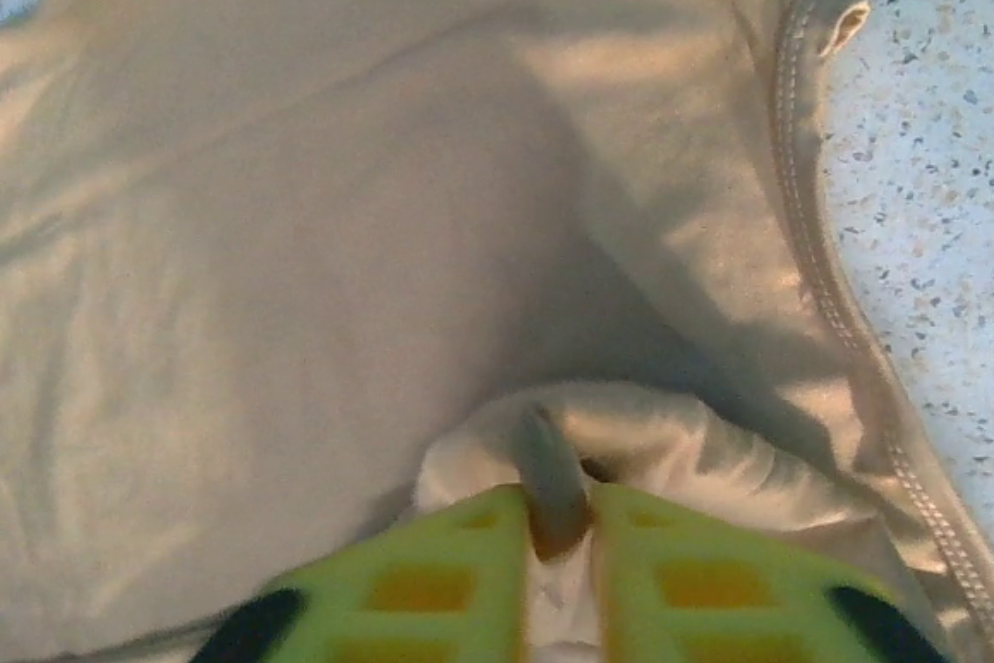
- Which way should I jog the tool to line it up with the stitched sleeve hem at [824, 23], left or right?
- Right.
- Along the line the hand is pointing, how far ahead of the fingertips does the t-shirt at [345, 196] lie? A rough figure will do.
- ~13 centimetres.
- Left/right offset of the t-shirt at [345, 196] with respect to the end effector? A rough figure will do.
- Left: 7 centimetres.
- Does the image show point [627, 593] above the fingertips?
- No.
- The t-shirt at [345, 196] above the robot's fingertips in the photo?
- Yes.
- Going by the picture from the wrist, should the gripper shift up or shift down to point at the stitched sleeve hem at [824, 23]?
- Up.
